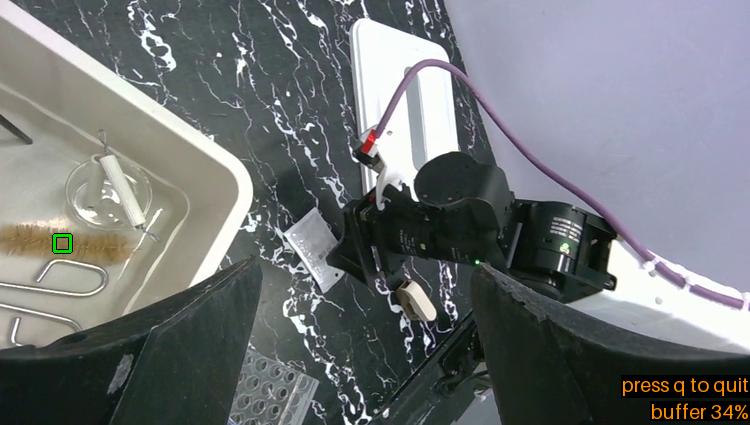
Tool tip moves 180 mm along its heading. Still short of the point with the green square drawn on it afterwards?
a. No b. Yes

a

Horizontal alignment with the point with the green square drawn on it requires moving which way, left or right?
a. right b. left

b

